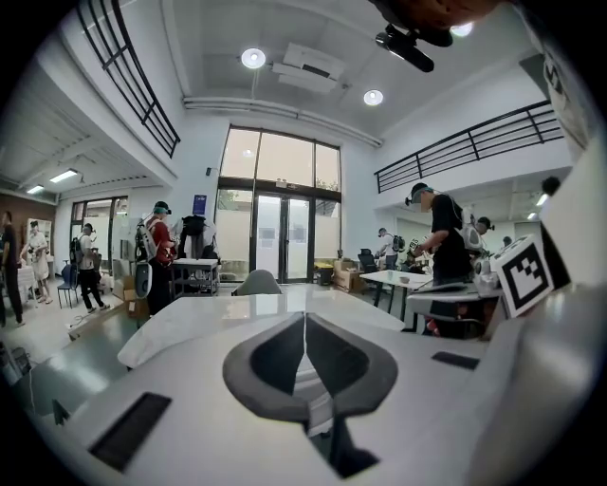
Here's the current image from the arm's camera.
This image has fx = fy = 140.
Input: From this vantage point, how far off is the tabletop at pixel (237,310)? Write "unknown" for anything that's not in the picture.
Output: From where the picture was taken, the tabletop at pixel (237,310) is about 0.71 m away.
